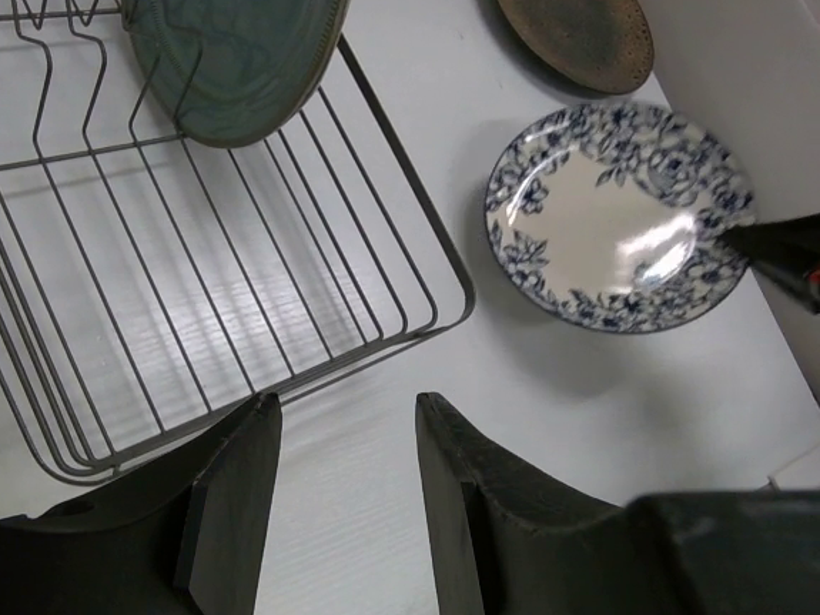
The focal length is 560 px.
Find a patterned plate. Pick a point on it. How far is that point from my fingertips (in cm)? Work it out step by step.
Where the fingertips would meet: pixel (345, 401), depth ≈ 14.9 cm
Patterned plate: pixel (616, 216), depth ≈ 47.7 cm
Ahead = object depth - fingertip depth = 47.7 - 14.9 = 32.8 cm
Right of the fingertips ≈ 22.0 cm
Down from the fingertips ≈ -12.3 cm
Straight-line distance = sqrt(ahead^2 + right^2 + down^2) = sqrt(32.8^2 + 22.0^2 + (-12.3)^2) = 41.4 cm
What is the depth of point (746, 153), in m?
0.68
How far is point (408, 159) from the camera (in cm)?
49.9
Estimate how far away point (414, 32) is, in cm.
55.4
